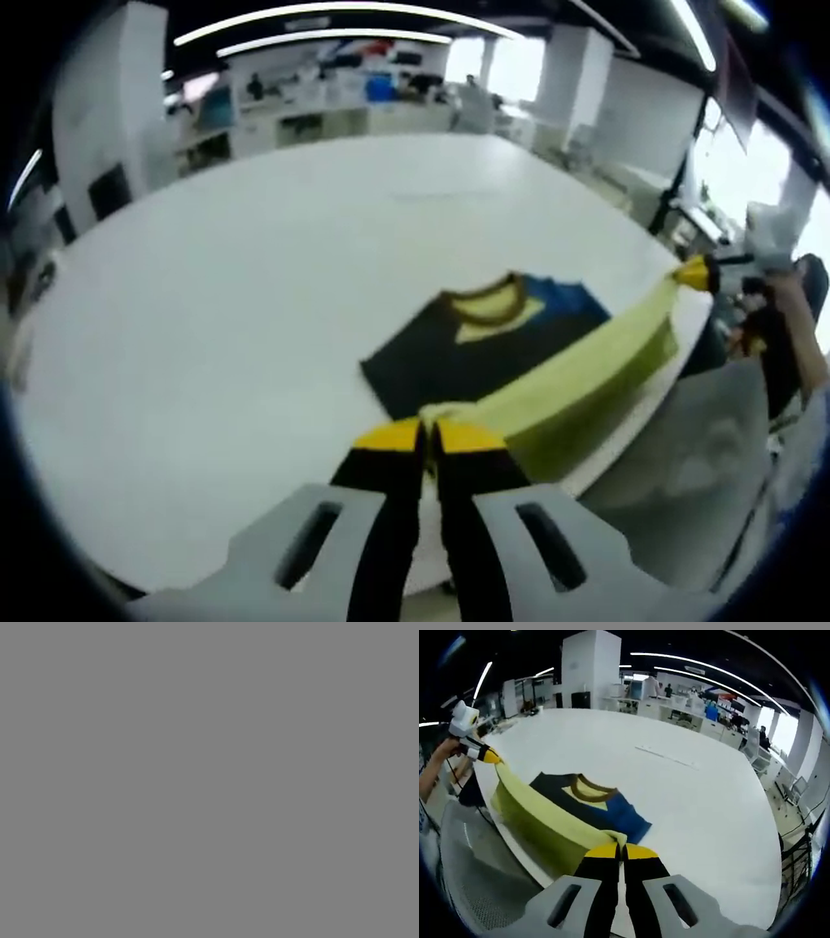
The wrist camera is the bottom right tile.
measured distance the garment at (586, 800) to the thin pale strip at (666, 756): 37.5 centimetres
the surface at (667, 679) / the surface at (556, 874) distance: 662.4 centimetres
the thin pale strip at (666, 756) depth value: 53.8 centimetres
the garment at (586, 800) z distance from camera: 33.5 centimetres
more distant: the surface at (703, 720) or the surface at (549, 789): The surface at (703, 720)
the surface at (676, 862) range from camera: 22.5 centimetres
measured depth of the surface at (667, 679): 432.6 centimetres
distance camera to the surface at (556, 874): 19.2 centimetres
